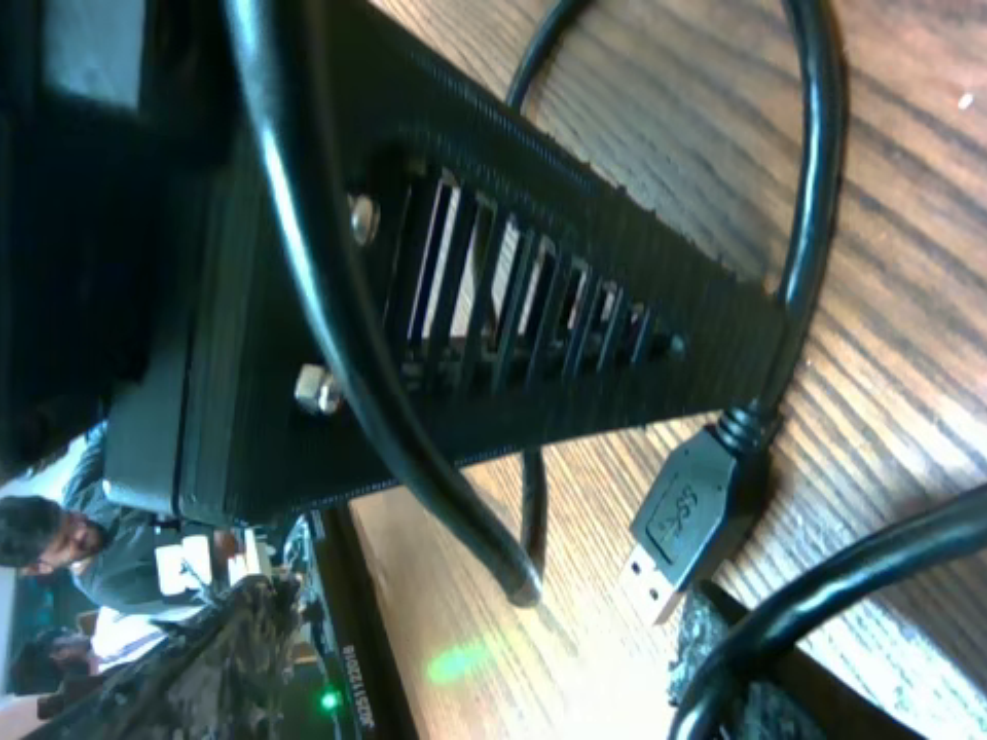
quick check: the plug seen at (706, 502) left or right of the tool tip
right
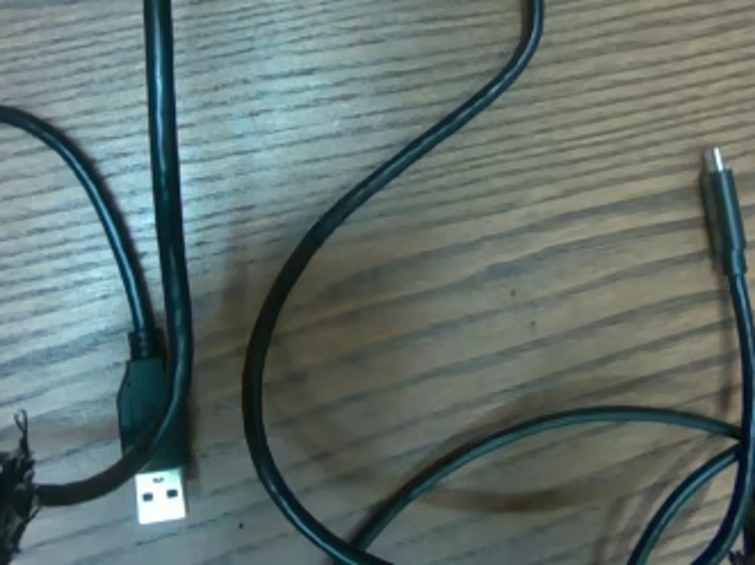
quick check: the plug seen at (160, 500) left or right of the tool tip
left
